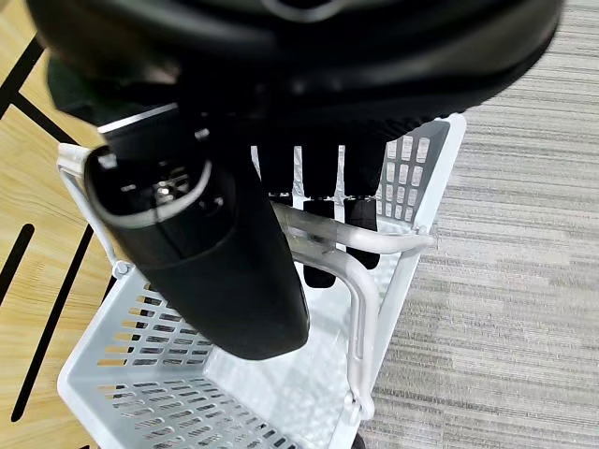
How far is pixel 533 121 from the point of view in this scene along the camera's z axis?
2.582 ft

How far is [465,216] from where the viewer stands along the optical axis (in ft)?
2.329

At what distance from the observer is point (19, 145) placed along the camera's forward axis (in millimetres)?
337

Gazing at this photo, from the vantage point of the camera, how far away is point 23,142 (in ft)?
1.122

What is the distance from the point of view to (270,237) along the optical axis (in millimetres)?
67

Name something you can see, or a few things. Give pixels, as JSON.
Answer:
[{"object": "white plastic basket", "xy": [140, 375]}]

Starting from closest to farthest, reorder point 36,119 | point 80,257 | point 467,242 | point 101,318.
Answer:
point 101,318
point 36,119
point 80,257
point 467,242

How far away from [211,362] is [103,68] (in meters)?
0.417

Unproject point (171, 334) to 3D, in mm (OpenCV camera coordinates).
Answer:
(-158, 126, 353)

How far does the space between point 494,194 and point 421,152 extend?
0.576m

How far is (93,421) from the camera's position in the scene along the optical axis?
24.5cm

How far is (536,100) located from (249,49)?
109.2 cm

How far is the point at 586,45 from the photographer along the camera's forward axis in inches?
34.09

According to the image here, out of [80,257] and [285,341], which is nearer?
[285,341]

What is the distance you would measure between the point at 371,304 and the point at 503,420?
26.24 inches

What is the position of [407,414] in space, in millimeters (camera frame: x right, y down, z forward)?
(219, 365, 570)

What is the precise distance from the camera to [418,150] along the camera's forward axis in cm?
28.4

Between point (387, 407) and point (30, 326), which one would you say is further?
point (387, 407)
